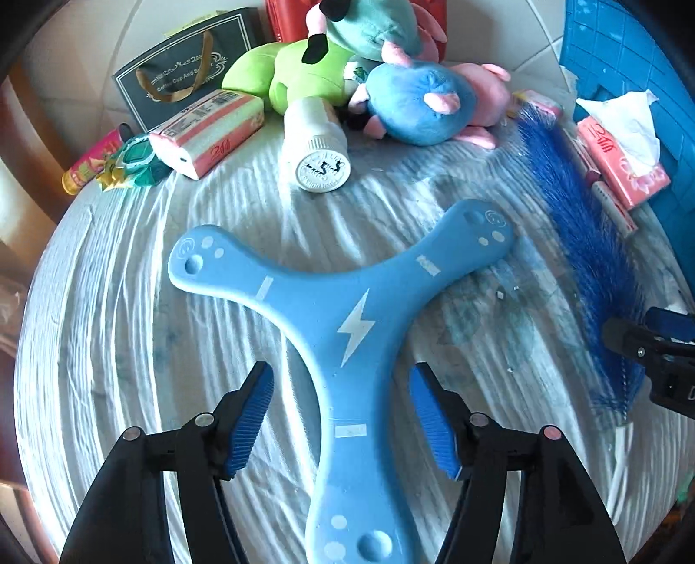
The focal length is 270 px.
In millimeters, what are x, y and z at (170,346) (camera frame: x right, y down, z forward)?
(-122, 36, 160)

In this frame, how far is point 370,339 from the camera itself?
136 mm

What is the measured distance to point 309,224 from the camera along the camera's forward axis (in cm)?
19.2

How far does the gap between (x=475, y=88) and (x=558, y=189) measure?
0.129 metres

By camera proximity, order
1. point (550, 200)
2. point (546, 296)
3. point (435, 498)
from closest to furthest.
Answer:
point (435, 498), point (546, 296), point (550, 200)

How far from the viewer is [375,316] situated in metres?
0.141

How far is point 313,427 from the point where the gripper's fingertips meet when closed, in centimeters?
3.9

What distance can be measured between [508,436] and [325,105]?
270mm

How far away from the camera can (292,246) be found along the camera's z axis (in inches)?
7.27

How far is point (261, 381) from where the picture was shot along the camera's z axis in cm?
9.8

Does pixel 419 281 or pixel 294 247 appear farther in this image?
pixel 294 247

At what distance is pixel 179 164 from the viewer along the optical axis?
0.754ft

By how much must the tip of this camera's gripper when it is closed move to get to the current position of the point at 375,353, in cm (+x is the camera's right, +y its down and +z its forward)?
(1.7, -0.6, 0.2)

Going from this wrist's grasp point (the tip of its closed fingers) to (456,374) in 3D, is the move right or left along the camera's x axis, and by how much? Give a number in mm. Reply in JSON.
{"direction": "right", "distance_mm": 63}

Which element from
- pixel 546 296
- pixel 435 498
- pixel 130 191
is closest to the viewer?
pixel 435 498

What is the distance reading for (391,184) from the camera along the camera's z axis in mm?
204

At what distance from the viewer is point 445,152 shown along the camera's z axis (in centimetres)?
22.1

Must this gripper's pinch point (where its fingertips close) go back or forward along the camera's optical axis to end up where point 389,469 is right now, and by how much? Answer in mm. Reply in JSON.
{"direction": "back", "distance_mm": 23}

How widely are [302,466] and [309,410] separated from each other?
3.2 centimetres

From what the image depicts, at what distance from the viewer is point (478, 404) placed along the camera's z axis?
0.411 feet

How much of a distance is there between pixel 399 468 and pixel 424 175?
21.7cm

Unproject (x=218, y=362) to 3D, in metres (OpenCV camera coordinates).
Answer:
(-0.078, 0.042, 0.152)

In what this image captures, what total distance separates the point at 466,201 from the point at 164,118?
53.5 centimetres

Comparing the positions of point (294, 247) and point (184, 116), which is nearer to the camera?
point (294, 247)

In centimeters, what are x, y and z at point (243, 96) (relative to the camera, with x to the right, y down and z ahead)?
(-11.8, -23.5, 23.6)

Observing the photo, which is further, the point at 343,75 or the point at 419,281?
the point at 343,75

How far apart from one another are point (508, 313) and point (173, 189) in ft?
1.115
